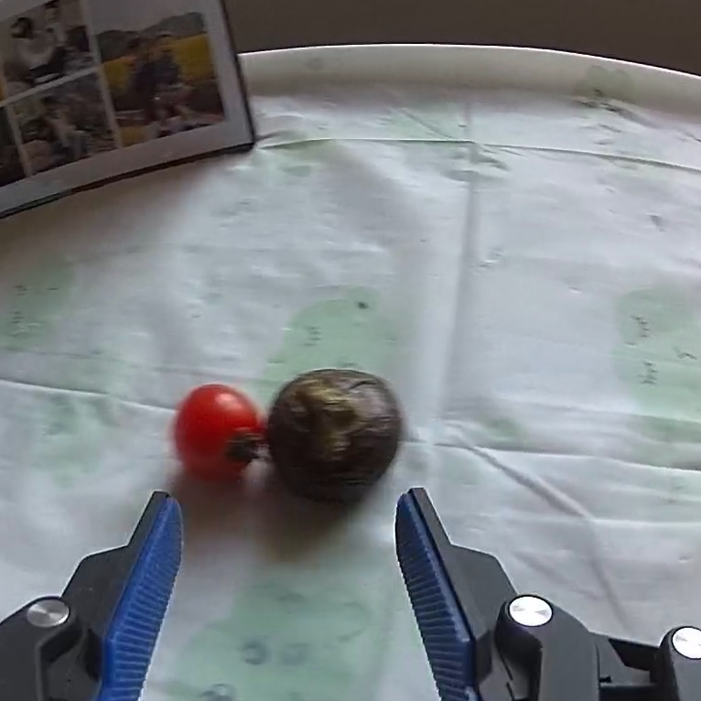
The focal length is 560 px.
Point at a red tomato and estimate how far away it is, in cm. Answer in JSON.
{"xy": [214, 429], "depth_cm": 15.7}
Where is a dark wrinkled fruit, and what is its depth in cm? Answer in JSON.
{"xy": [335, 434], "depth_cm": 14.8}
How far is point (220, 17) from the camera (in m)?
0.280
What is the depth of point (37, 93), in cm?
29.6
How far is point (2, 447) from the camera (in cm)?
19.4
